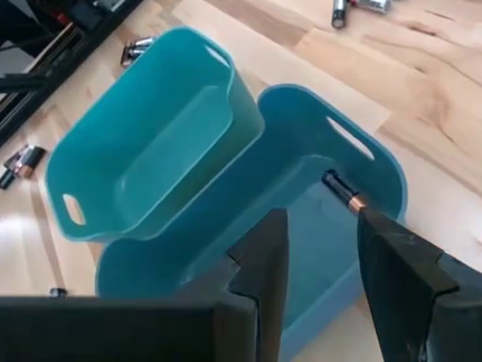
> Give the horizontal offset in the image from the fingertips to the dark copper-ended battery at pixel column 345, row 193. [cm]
Maybe 3.6 centimetres to the right.
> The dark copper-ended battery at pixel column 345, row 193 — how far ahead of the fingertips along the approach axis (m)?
The dark copper-ended battery at pixel column 345, row 193 is 0.156 metres ahead.
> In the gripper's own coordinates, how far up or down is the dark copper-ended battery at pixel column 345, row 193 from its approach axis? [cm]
The gripper's vertical error to the dark copper-ended battery at pixel column 345, row 193, expressed in its own frame, is 6.3 centimetres down.
